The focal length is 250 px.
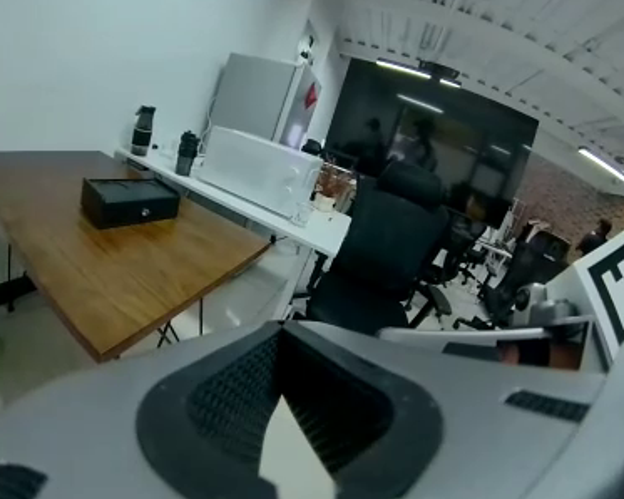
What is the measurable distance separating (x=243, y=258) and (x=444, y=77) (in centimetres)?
166.8

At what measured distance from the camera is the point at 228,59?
1.26 meters

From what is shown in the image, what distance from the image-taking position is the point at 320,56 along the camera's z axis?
2.23 metres

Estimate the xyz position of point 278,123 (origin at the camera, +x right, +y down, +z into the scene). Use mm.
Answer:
(-185, -736, 1345)

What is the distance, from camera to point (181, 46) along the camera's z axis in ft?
3.22

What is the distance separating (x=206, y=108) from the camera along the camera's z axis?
4.749 ft

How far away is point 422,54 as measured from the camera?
2.90 metres

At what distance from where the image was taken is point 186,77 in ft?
3.76

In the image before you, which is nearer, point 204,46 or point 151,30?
point 151,30

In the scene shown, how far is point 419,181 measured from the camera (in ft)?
4.01

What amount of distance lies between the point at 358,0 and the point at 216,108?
6.894ft

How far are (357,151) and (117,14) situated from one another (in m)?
1.46

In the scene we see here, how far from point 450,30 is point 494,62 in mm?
954

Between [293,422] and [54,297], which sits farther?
[293,422]

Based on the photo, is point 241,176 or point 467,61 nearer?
point 241,176

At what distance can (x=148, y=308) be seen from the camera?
0.37 m

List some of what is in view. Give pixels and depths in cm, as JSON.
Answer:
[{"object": "box", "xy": [129, 201], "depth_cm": 51.6}]

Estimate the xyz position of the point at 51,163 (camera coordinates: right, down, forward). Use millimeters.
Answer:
(-938, -268, 594)
